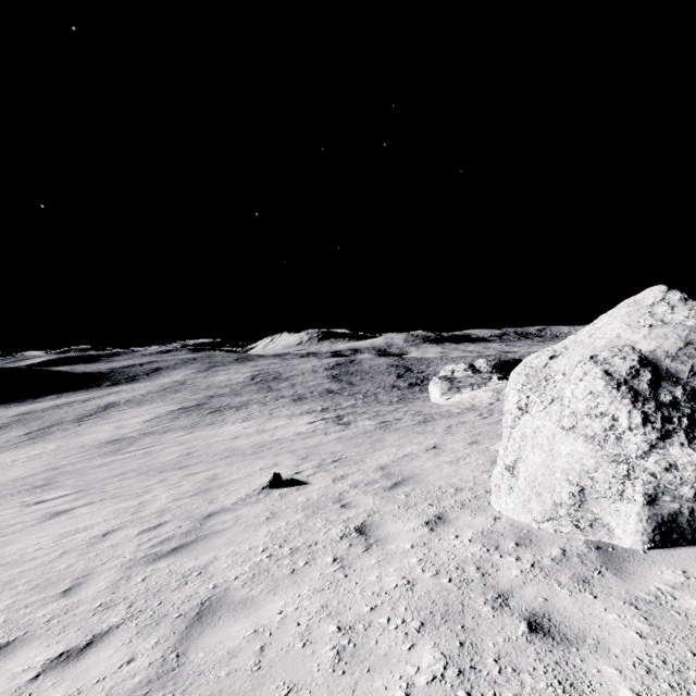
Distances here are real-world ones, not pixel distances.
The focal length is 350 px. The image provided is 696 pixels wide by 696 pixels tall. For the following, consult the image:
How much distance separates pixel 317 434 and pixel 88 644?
16574 millimetres

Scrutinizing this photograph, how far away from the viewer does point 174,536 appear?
638 centimetres

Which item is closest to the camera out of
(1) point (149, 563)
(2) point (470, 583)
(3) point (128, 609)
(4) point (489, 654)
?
(4) point (489, 654)

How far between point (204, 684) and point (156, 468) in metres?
15.6

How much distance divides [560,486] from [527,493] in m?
0.45

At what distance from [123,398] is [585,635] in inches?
3340

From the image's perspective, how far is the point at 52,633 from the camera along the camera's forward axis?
12.3ft

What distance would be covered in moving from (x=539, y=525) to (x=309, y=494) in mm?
4882

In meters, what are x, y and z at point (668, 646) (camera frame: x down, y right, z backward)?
(1.82, 1.95, -2.12)

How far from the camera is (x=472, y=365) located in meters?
51.4

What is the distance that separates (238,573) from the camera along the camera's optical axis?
4.36 meters

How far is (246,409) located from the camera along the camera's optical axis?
1909 inches

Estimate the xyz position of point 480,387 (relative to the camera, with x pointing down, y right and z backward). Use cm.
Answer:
(426, 1417, -3731)

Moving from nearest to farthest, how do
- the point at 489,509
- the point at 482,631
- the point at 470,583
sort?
1. the point at 482,631
2. the point at 470,583
3. the point at 489,509

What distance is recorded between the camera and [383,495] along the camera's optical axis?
6.53 meters

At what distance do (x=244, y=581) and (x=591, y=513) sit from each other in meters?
3.95

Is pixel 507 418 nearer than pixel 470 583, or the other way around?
pixel 470 583

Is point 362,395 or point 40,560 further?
point 362,395

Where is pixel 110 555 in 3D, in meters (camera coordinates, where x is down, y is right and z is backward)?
(3.58, -4.10, -6.01)

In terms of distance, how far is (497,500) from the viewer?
480 cm

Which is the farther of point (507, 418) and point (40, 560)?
point (40, 560)

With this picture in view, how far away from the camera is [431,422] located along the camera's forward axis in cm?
1777

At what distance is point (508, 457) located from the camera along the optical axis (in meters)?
4.75
